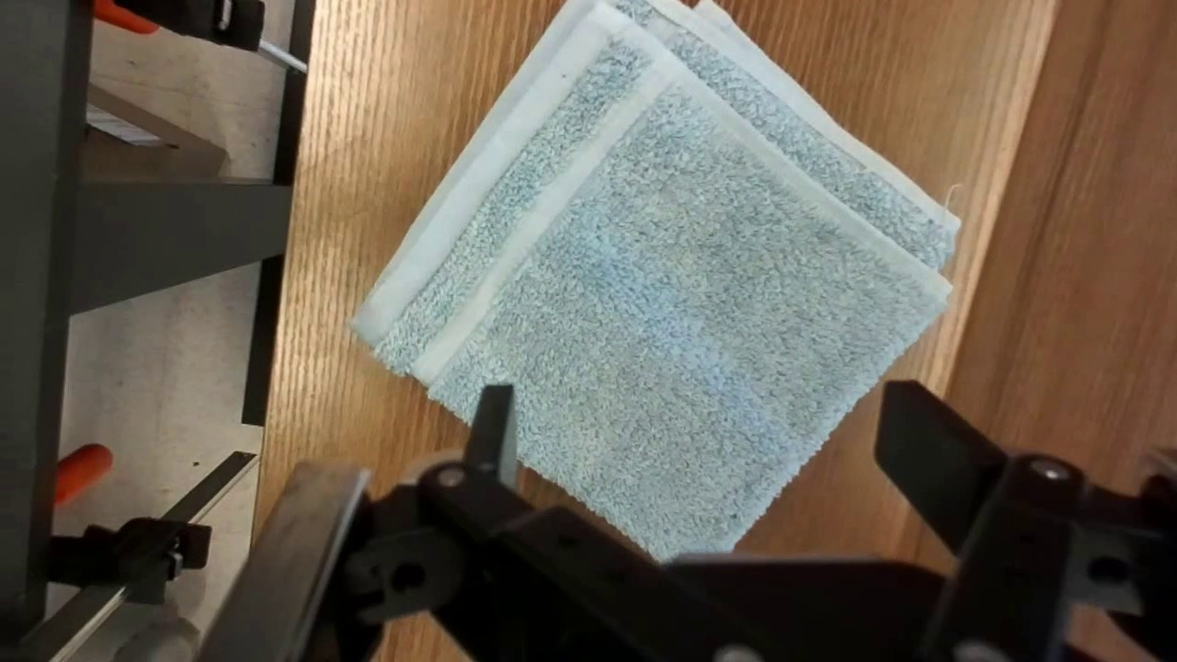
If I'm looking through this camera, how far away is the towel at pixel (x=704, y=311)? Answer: 10.8 in
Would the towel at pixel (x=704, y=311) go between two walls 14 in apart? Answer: yes
